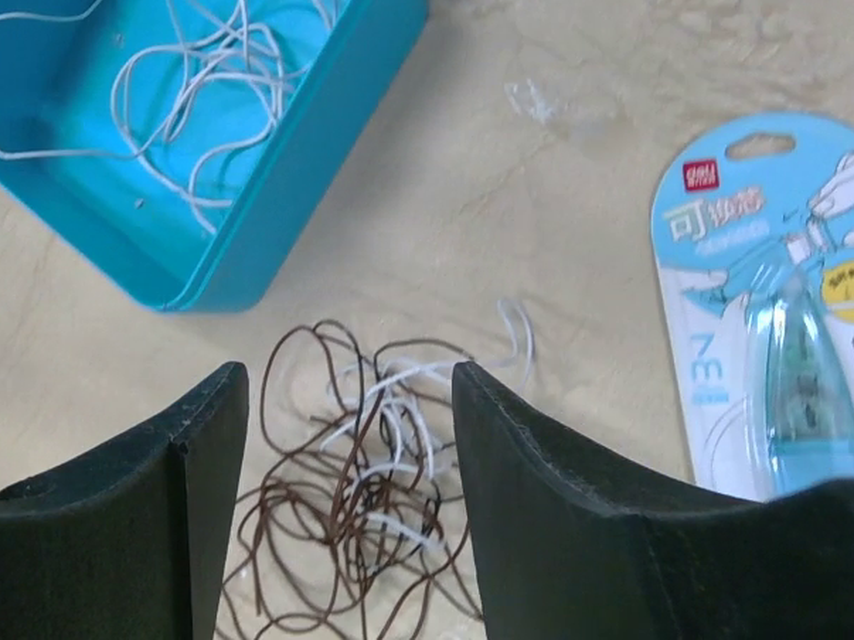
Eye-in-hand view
To move the correction-tape pack near (779, 207) to the centre of the picture, should it be slid right or left? Answer: Left.
Which side, left or right, should the arm veer to deliberately nudge the correction-tape pack near (779, 207)? Answer: Right.
Swinging the camera left or right would put the light blue tray near (46, 65) closer to the centre of view. Which is it? Answer: Left.
